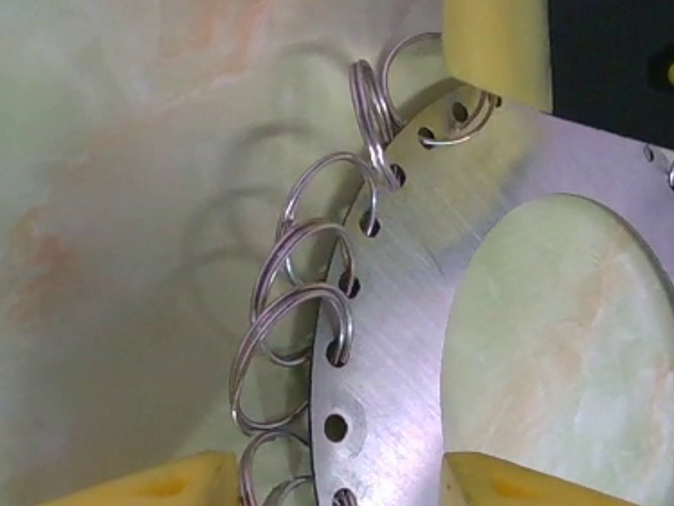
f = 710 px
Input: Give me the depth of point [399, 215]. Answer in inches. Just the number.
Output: 5.1
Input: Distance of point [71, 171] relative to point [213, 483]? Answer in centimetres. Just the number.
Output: 4.6
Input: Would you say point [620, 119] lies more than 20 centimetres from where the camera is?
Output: no
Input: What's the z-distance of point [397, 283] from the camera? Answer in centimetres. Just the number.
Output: 12.6
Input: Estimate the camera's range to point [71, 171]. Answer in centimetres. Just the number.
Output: 9.7
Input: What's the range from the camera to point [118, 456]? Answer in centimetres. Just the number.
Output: 9.6
